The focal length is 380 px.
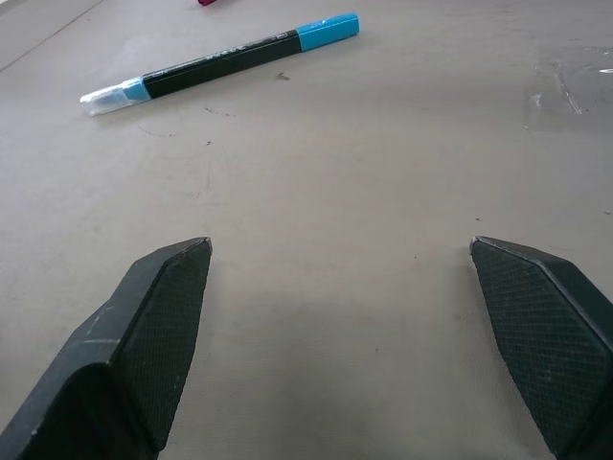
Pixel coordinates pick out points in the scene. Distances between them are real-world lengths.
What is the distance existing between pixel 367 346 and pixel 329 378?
0.040 feet

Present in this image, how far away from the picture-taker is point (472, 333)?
0.09 m

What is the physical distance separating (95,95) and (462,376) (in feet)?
0.67

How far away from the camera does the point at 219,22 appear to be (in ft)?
0.77

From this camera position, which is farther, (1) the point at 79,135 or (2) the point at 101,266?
(1) the point at 79,135

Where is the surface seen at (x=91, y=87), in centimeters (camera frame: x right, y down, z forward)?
(-12.1, -8.2, 21.1)

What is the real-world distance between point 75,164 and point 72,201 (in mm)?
27

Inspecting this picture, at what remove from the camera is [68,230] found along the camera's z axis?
140 mm

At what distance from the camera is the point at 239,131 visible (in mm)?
162

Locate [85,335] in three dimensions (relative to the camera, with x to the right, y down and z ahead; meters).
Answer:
(-0.035, 0.016, 0.059)

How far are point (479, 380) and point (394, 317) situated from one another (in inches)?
0.96

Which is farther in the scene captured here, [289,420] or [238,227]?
[238,227]

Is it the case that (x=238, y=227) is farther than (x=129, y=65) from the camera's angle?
No

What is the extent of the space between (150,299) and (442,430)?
68mm

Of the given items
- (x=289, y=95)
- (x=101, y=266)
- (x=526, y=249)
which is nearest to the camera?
(x=526, y=249)

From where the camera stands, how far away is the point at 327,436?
0.277 ft

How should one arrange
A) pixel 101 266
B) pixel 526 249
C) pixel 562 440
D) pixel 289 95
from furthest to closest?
pixel 289 95
pixel 101 266
pixel 526 249
pixel 562 440

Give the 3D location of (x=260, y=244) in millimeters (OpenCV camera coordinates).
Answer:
(-15, 4, 121)

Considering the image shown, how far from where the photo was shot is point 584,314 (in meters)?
0.06

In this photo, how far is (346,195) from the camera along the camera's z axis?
0.13 meters

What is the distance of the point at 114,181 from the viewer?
0.509 ft

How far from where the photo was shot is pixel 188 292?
0.272ft
